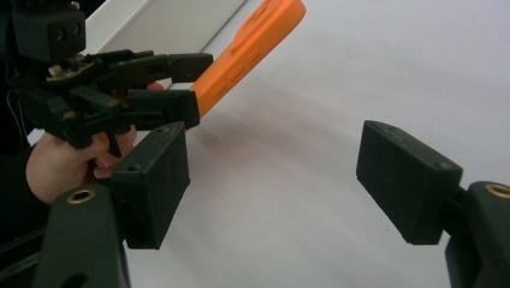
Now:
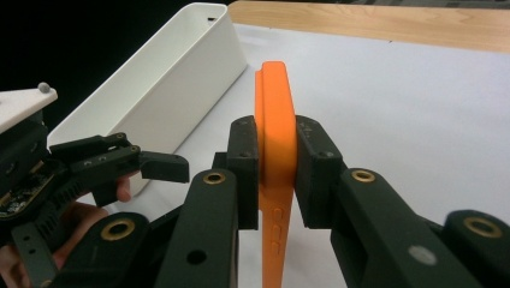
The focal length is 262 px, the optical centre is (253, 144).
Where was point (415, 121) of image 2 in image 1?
[434, 15]
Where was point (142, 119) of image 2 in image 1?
[144, 30]
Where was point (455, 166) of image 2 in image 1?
[478, 50]
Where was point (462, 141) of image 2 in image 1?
[489, 25]
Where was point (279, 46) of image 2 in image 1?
out of view
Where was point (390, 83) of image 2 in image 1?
out of view
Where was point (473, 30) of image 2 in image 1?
out of view
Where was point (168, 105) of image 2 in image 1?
[171, 19]
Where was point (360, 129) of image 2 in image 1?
[372, 30]
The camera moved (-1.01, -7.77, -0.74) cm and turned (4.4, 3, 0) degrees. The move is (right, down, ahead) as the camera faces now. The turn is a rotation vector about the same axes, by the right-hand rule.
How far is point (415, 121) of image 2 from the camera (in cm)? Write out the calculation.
In image 1: (434, 15)
Lens distortion: small
Without the rotation = (434, 15) rotated by (-4.4, -3, 0) degrees = (409, 43)
Disparity in y = 43 - 121 = -78 px
Pixels from centre = 43 - 144 = -101 px
Depth = (focal length * move down - pixels from centre * move ahead) / disparity = (262 * (-7.77) - (-101) * (-0.74)) / (-78) = (-2035.74 - 74.74) / (-78) = -2110.48 / (-78) = 27.1 cm
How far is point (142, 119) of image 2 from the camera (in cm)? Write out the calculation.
In image 1: (144, 30)
Lens distortion: small
Without the rotation = (144, 30) rotated by (-4.4, -3, 0) degrees = (131, 51)
Disparity in y = 51 - 119 = -68 px
Pixels from centre = 51 - 144 = -93 px
Depth = (focal length * move down - pixels from centre * move ahead) / disparity = (262 * (-7.77) - (-93) * (-0.74)) / (-68) = (-2035.74 - 68.82) / (-68) = -2104.56 / (-68) = 30.9 cm
